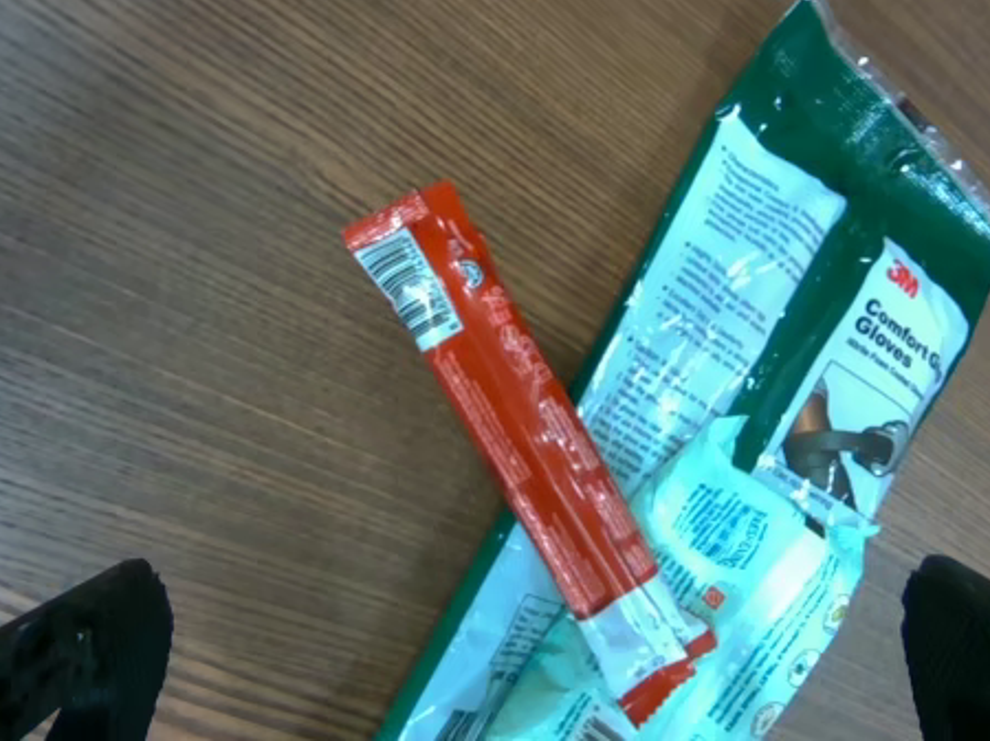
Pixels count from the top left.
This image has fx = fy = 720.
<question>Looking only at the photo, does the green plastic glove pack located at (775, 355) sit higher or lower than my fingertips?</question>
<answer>In the photo, the green plastic glove pack located at (775, 355) appears higher than the fingertips.</answer>
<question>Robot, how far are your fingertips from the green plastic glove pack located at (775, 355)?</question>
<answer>15.8 cm from the fingertips.</answer>
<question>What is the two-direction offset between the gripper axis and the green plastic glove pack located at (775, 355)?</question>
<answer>Go 7.6 cm to the right and 3.1 cm down.</answer>
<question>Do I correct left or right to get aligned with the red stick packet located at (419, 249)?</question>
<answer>Left, judging by the image.</answer>
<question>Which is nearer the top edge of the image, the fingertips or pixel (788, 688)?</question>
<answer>The fingertips are closer to the top edge than pixel (788, 688).</answer>
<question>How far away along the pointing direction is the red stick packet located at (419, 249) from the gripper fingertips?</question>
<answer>That'd be 11.3 cm.</answer>
